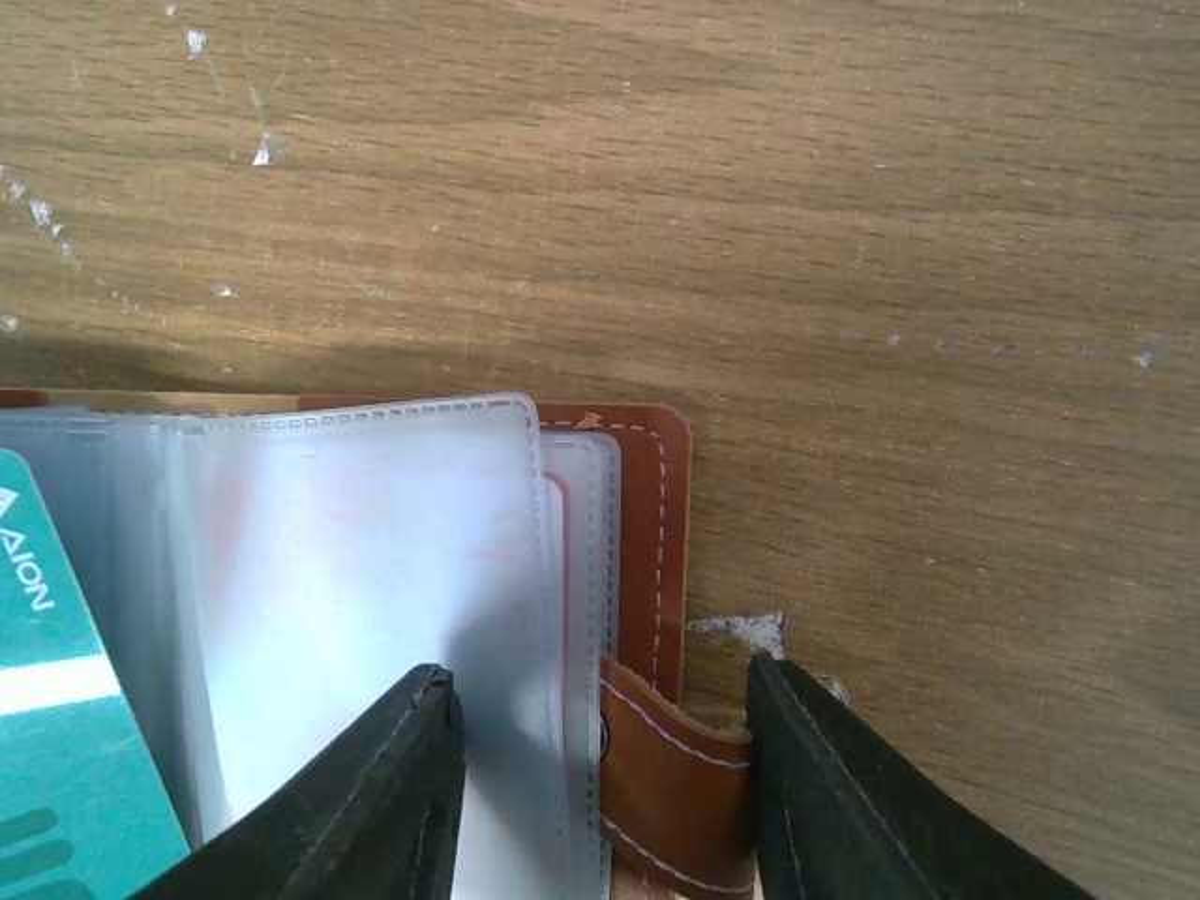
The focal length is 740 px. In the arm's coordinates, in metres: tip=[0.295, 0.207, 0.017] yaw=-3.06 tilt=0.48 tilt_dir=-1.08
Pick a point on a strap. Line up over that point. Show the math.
Strap: at (672, 773)
Spot straight below the gripper: (606, 705)
Offset right in the picture: about 0.010 m
Offset up in the picture: about -0.004 m
Picture right, in the arm's axes = (cos(yaw), sin(yaw)) = (cos(-3.06), sin(-3.06)) = (-0.997, -0.082)
Picture up, in the arm's axes = (-sin(yaw), cos(yaw)) = (0.082, -0.997)
Move = offset right * picture right + offset up * picture up = 0.010 * (-0.997, -0.082) + (-0.004) * (0.082, -0.997) = (-0.010, 0.003) m
New position = tip + move = (0.295, 0.207) + (-0.010, 0.003) = (0.285, 0.210) m
Distance to move = sqrt((-0.010)^2 + 0.003^2) = 0.010 m
Lined up to begin with (within 0.02 m)? 0.010 < 0.02, so yes
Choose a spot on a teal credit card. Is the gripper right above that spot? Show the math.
Teal credit card: at (89, 825)
Spot straight below the gripper: (606, 705)
Offset right in the picture: about -0.065 m
Offset up in the picture: about -0.015 m
Picture right, in the arm's axes = (cos(yaw), sin(yaw)) = (cos(-3.06), sin(-3.06)) = (-0.997, -0.082)
Picture up, in the arm's axes = (-sin(yaw), cos(yaw)) = (0.082, -0.997)
Move = offset right * picture right + offset up * picture up = -0.065 * (-0.997, -0.082) + (-0.015) * (0.082, -0.997) = (0.064, 0.020) m
New position = tip + move = (0.295, 0.207) + (0.064, 0.020) = (0.359, 0.227) m
Distance to move = sqrt(0.064^2 + 0.020^2) = 0.067 m
Lined up (within 0.02 m)? 0.067 >= 0.02, so no
